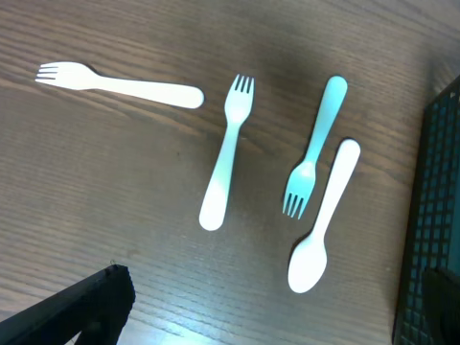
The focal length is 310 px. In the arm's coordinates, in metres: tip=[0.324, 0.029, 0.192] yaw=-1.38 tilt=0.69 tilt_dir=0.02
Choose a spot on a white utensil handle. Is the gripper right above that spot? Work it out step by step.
White utensil handle: at (349, 152)
Spot straight below the gripper: (240, 255)
Gap right in the picture ≈ 0.108 m
Gap up in the picture ≈ 0.103 m
Picture right, in the arm's axes = (cos(yaw), sin(yaw)) = (cos(-1.38), sin(-1.38)) = (0.190, -0.982)
Picture up, in the arm's axes = (-sin(yaw), cos(yaw)) = (0.982, 0.190)
Move = gap right * picture right + gap up * picture up = 0.108 * (0.190, -0.982) + 0.103 * (0.982, 0.190) = (0.122, -0.086) m
Target = tip + move = (0.324, 0.029) + (0.122, -0.086) = (0.446, -0.057) m
Length of the move = sqrt(0.122^2 + (-0.086)^2) = 0.149 m
Lined up (within 0.02 m)? 0.149 >= 0.02, so no
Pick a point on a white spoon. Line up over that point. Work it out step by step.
White spoon: at (308, 259)
Spot straight below the gripper: (240, 255)
Gap right in the picture ≈ 0.064 m
Gap up in the picture ≈ -0.002 m
Picture right, in the arm's axes = (cos(yaw), sin(yaw)) = (cos(-1.38), sin(-1.38)) = (0.190, -0.982)
Picture up, in the arm's axes = (-sin(yaw), cos(yaw)) = (0.982, 0.190)
Move = gap right * picture right + gap up * picture up = 0.064 * (0.190, -0.982) + (-0.002) * (0.982, 0.190) = (0.010, -0.063) m
Target = tip + move = (0.324, 0.029) + (0.010, -0.063) = (0.334, -0.034) m
Length of the move = sqrt(0.010^2 + (-0.063)^2) = 0.064 m
Already lined up (within 0.02 m)? 0.064 >= 0.02, so no
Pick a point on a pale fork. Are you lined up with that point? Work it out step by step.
Pale fork: at (238, 104)
Spot straight below the gripper: (240, 255)
Gap right in the picture ≈ -0.008 m
Gap up in the picture ≈ 0.146 m
Picture right, in the arm's axes = (cos(yaw), sin(yaw)) = (cos(-1.38), sin(-1.38)) = (0.190, -0.982)
Picture up, in the arm's axes = (-sin(yaw), cos(yaw)) = (0.982, 0.190)
Move = gap right * picture right + gap up * picture up = -0.008 * (0.190, -0.982) + 0.146 * (0.982, 0.190) = (0.142, 0.036) m
Target = tip + move = (0.324, 0.029) + (0.142, 0.036) = (0.466, 0.065) m
Length of the move = sqrt(0.142^2 + 0.036^2) = 0.146 m
Lined up (within 0.02 m)? 0.146 >= 0.02, so no
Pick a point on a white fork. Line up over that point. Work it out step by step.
White fork: at (65, 75)
Spot straight below the gripper: (240, 255)
Gap right in the picture ≈ -0.175 m
Gap up in the picture ≈ 0.167 m
Picture right, in the arm's axes = (cos(yaw), sin(yaw)) = (cos(-1.38), sin(-1.38)) = (0.190, -0.982)
Picture up, in the arm's axes = (-sin(yaw), cos(yaw)) = (0.982, 0.190)
Move = gap right * picture right + gap up * picture up = -0.175 * (0.190, -0.982) + 0.167 * (0.982, 0.190) = (0.131, 0.204) m
Target = tip + move = (0.324, 0.029) + (0.131, 0.204) = (0.455, 0.233) m
Length of the move = sqrt(0.131^2 + 0.204^2) = 0.242 m
Already lined up (within 0.02 m)? 0.242 >= 0.02, so no
